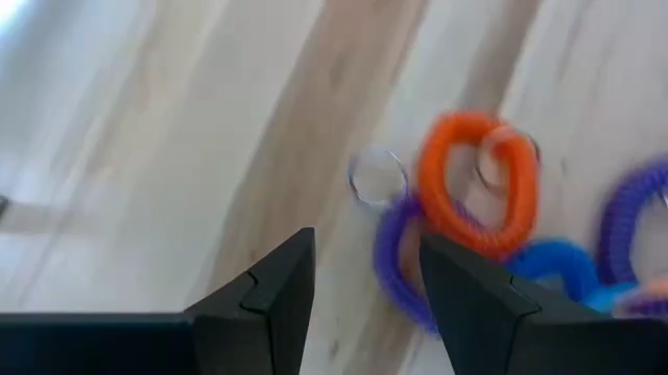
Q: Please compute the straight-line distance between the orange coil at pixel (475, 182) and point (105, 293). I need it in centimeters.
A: Somewhere around 16 centimeters.
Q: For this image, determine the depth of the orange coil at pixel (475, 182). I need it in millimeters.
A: Depth: 134 millimeters.
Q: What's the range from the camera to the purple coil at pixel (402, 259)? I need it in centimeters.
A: Maybe 13 centimeters.
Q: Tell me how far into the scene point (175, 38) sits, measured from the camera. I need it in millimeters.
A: Looks like 157 millimeters.
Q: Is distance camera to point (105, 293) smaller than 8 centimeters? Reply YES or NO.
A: NO.
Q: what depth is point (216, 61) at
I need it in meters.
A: The camera is 0.15 meters from point (216, 61).
